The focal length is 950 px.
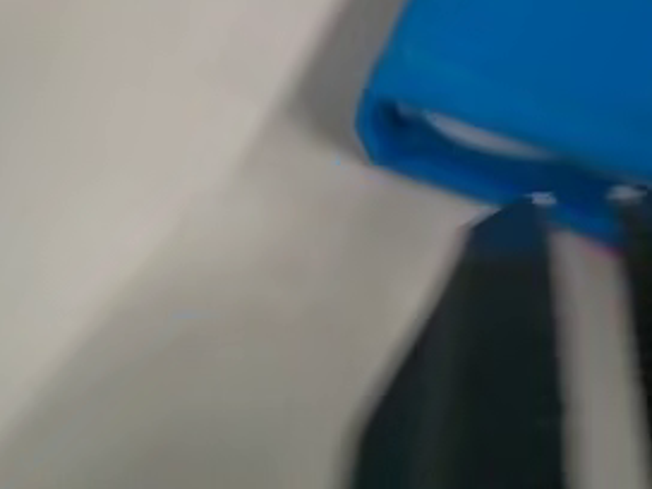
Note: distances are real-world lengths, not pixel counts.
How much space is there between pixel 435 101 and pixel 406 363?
61 mm

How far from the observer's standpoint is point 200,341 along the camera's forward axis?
0.135 m

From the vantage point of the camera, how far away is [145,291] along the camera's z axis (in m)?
0.138

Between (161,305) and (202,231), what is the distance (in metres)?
0.013

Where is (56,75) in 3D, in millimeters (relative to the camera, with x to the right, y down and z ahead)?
(-42, -27, 155)

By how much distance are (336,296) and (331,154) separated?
0.97 inches

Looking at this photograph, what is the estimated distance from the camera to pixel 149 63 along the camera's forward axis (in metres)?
0.157

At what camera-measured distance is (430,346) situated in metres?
0.077

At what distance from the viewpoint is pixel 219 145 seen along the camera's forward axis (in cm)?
15.1

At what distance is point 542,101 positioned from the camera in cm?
13.4

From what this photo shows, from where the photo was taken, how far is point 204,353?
0.134 m

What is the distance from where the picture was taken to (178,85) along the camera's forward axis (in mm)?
156

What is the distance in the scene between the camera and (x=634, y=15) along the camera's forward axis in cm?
14.3

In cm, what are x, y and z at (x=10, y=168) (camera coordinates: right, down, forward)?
(-4.5, -1.1, 14.6)

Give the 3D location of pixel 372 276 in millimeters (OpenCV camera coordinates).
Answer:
(7, 5, 141)
